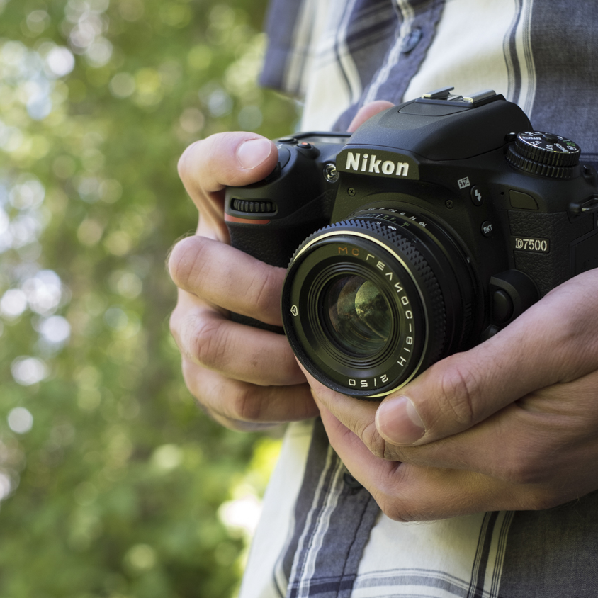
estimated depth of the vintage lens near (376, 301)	0.38 metres
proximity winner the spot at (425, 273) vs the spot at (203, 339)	the spot at (425, 273)
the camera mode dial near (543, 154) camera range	0.36 metres
